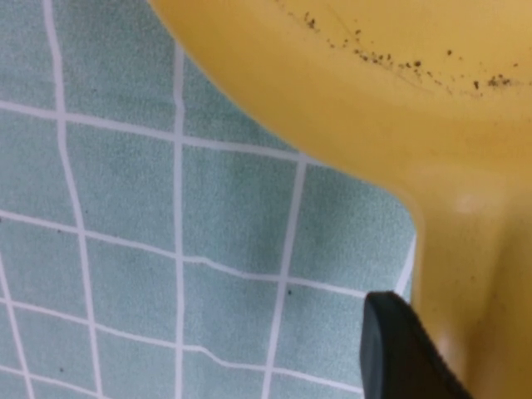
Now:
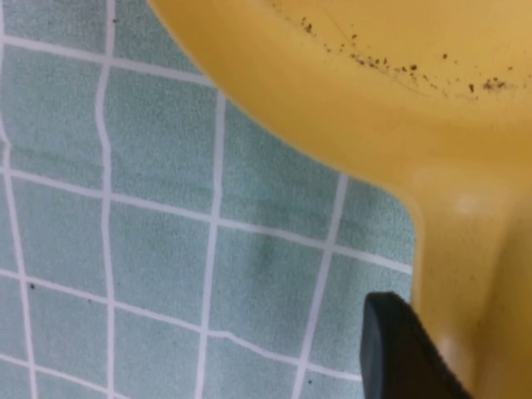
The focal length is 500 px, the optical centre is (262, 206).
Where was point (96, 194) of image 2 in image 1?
[50, 115]
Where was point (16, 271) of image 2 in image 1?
out of view
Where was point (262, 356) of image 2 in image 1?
[240, 279]
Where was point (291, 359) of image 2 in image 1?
[270, 280]
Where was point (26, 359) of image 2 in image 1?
[2, 295]
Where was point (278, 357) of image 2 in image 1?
[257, 279]
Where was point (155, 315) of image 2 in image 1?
[128, 243]
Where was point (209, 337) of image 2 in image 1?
[185, 263]
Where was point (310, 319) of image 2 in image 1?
[287, 239]
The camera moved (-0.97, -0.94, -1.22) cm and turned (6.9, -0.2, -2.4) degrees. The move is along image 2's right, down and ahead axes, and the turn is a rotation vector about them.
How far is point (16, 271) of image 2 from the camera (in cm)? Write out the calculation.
In image 1: out of view, so can't triangulate
Estimated depth ≈ 23.1 cm
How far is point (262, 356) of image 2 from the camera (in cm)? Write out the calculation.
In image 1: (240, 279)
Lens distortion: small
Without the rotation = (240, 279) rotated by (-6.9, 0.2, 2.4) degrees = (237, 341)
Disparity in x = 237 - 262 = -25 px
Pixels from centre = 237 - 262 = -25 px
Depth = (focal length * move right - pixels from centre * move ahead) / disparity = (500 * (-0.97) - (-25) * (-1.22)) / (-25) = (-485 - 30.5) / (-25) = -515.5 / (-25) = 20.6 cm
